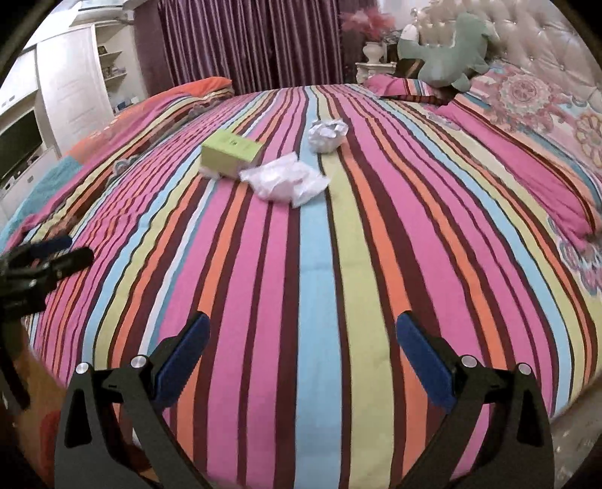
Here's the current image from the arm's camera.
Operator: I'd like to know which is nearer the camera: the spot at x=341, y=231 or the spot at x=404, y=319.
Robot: The closer one is the spot at x=404, y=319.
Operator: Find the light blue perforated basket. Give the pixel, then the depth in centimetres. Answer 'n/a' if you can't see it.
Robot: n/a
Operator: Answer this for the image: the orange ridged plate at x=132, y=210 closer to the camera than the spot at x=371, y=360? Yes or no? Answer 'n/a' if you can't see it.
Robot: n/a
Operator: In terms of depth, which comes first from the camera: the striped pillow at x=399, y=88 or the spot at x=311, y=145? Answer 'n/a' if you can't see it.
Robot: Should be the spot at x=311, y=145.
